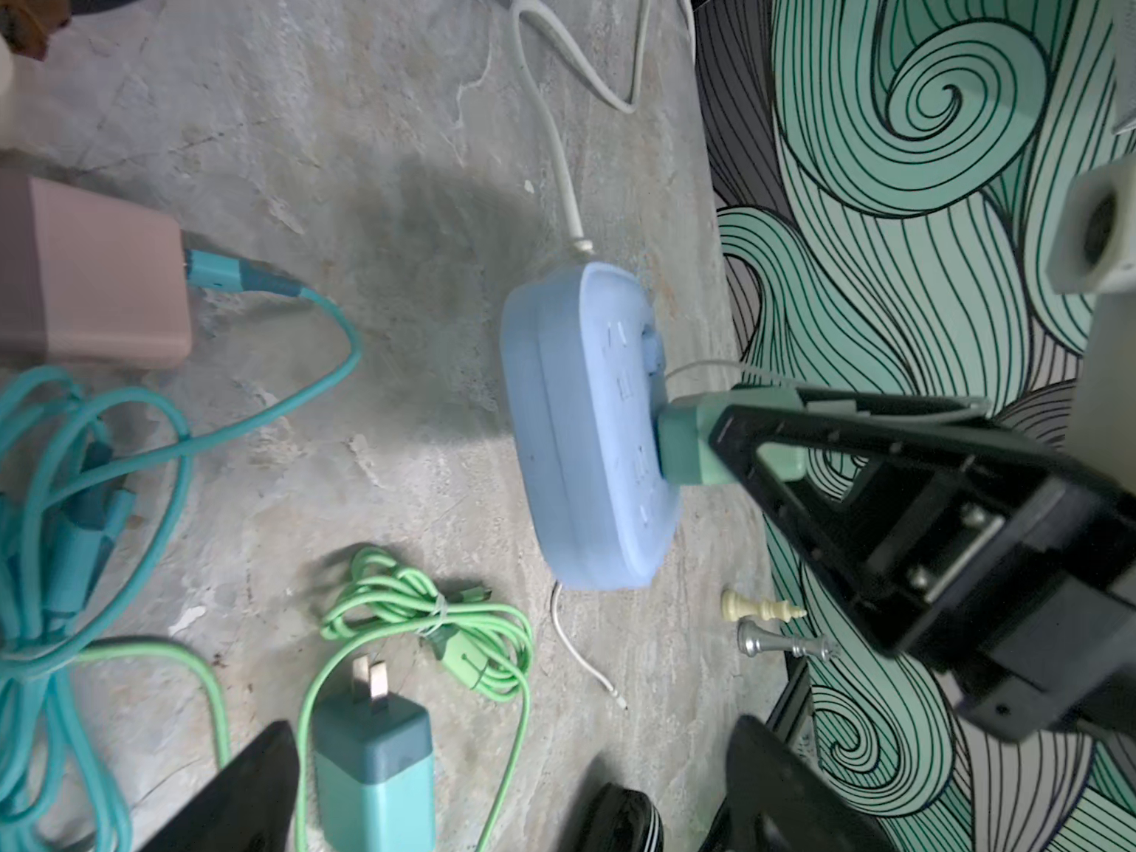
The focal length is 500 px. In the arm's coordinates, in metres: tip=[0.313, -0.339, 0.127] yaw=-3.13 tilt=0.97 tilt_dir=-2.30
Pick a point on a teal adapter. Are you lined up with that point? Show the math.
Teal adapter: at (371, 727)
Going straight down, the gripper lands at: (283, 651)
Offset right in the image ≈ 0.019 m
Offset up in the image ≈ -0.021 m
Image right, in the arm's axes = (cos(yaw), sin(yaw)) = (cos(-3.13), sin(-3.13)) = (-1.000, -0.012)
Image up, in the arm's axes = (-sin(yaw), cos(yaw)) = (0.012, -1.000)
Move = offset right × image right + offset up × image up = 0.019 × (-1.000, -0.012) + (-0.021) × (0.012, -1.000) = (-0.019, 0.021) m
New position = tip + move = (0.313, -0.339) + (-0.019, 0.021) = (0.294, -0.318) m
Distance to move = √((-0.019)² + 0.021²) = 0.028 m
Lined up (within 0.02 m)? 0.028 ≥ 0.02, so no
